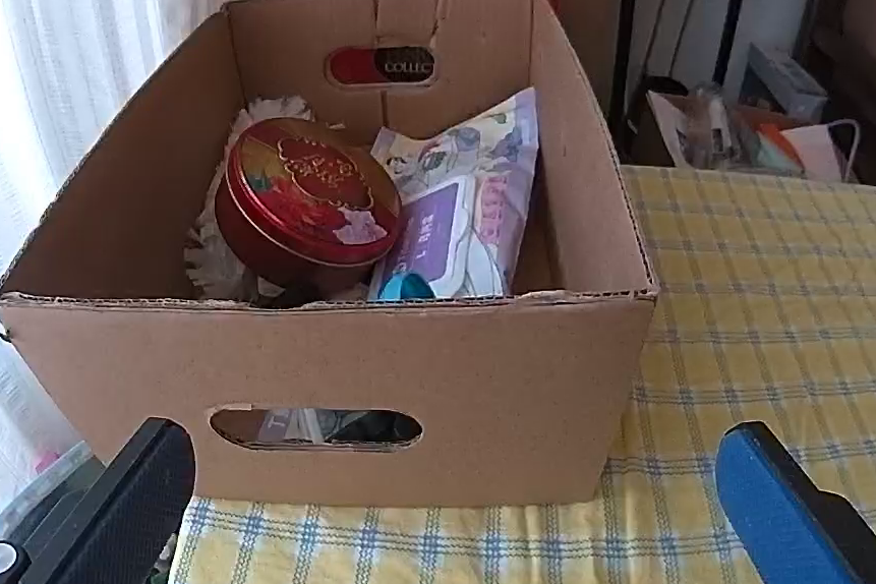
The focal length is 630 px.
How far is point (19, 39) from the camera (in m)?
0.312
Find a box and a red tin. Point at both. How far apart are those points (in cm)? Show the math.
Box: at (512, 391), depth: about 22.1 cm
Red tin: at (308, 208), depth: about 34.2 cm
Gap in the image plane: about 12.5 cm
Depth gap = 34.2 - 22.1 = 12.1 cm
Straight-line distance = sqrt(gap in the image plane^2 + depth gap^2) = sqrt(12.5^2 + 12.1^2) = 17.4 cm
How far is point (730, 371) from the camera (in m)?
0.354
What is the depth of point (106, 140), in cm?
29.2
